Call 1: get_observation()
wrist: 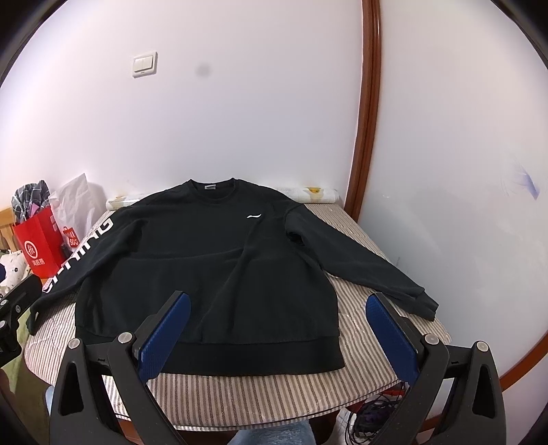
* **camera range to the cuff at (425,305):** 34.9 centimetres
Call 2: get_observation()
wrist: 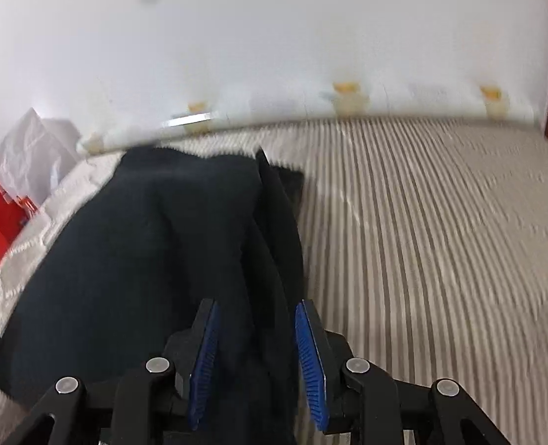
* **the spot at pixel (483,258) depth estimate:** 22.5 centimetres
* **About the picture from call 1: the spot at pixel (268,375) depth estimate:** 25.4 centimetres
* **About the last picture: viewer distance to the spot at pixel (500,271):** 21.1 centimetres
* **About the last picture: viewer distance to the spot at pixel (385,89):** 41.4 centimetres
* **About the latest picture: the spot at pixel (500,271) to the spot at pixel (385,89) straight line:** 31.9 centimetres
